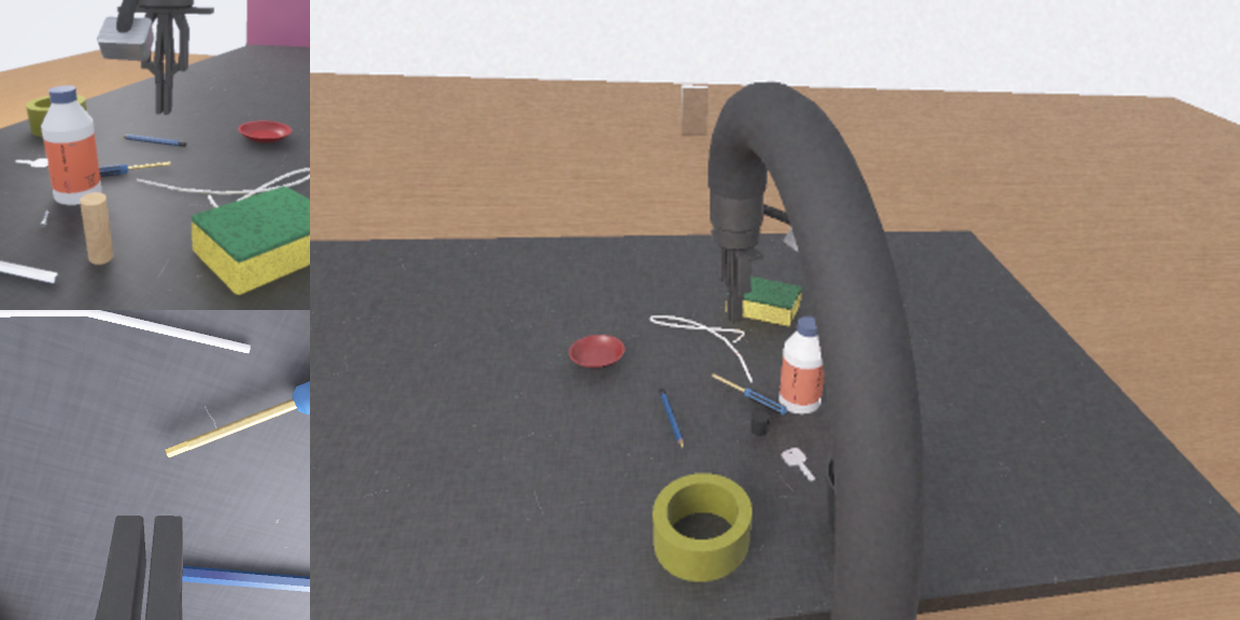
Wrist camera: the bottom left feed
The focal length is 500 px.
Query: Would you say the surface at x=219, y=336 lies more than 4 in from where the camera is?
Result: Yes.
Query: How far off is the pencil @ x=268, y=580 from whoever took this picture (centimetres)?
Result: About 26.5 cm.
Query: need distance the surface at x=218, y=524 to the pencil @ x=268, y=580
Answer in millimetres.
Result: About 46 mm.
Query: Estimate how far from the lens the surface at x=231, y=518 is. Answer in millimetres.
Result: About 246 mm.
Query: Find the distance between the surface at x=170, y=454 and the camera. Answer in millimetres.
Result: About 211 mm.
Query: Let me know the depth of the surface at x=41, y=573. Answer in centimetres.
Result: About 26.9 cm.
